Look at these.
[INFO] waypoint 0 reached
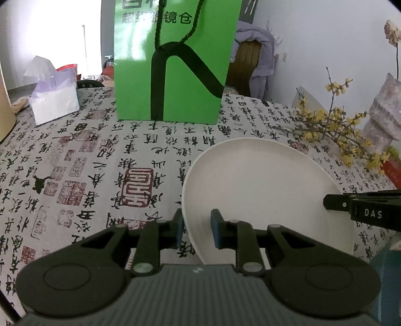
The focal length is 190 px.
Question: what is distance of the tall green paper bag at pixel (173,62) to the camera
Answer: Depth: 24.6 centimetres.

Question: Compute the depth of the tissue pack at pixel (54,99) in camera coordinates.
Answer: Roughly 25.9 centimetres from the viewpoint.

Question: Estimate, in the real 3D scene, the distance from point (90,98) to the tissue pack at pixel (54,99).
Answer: About 10.1 centimetres.

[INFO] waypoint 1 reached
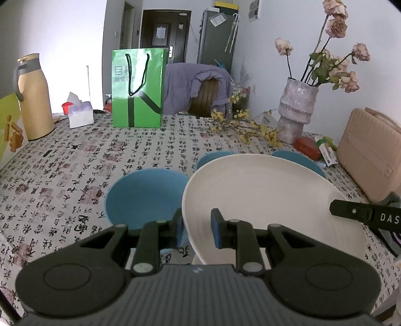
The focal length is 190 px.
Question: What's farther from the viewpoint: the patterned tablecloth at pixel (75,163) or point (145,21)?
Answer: I think point (145,21).

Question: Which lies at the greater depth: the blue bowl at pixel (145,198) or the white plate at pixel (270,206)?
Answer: The blue bowl, I'd say.

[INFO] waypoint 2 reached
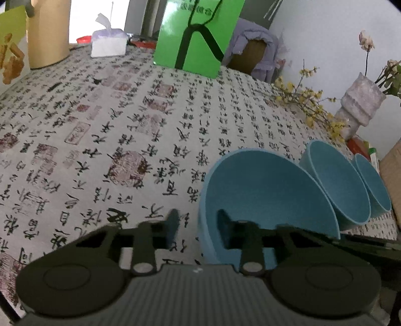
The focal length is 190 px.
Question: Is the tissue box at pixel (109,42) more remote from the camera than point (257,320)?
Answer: yes

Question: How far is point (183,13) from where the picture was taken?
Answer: About 33.9 centimetres from the camera.

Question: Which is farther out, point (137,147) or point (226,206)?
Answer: Looks like point (137,147).

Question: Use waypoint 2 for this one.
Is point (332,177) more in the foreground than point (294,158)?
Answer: yes

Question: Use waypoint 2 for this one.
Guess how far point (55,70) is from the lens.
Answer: Estimated at 32.2 centimetres.

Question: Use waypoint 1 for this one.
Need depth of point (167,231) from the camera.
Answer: The camera is 9.6 centimetres from point (167,231).

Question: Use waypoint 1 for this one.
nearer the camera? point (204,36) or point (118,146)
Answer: point (118,146)

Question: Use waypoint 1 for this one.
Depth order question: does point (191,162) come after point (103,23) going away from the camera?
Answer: no

